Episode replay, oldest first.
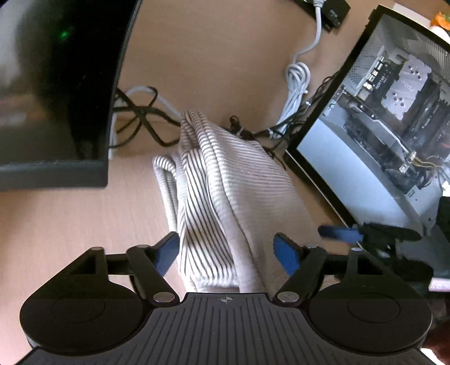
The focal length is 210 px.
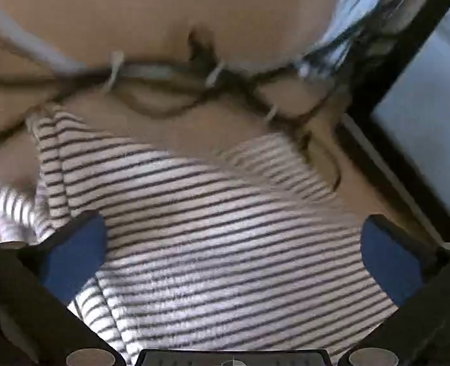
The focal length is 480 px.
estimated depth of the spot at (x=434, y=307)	7.5 cm
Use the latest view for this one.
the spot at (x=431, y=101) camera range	31.3 cm
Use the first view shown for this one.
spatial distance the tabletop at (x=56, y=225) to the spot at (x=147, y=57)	22.1 cm
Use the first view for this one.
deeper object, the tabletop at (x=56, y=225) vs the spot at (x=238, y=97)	the spot at (x=238, y=97)
